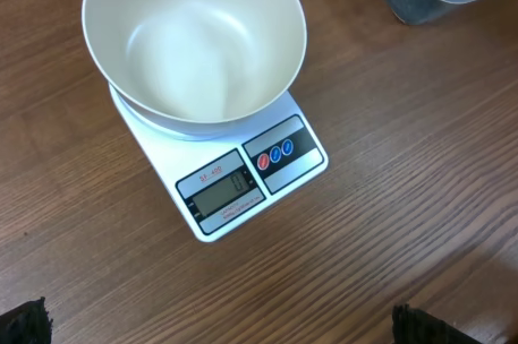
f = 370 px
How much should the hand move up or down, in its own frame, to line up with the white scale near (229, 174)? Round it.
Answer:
Move 0.06 m down.
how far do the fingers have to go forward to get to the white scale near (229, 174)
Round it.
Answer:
Something like 0.24 m.
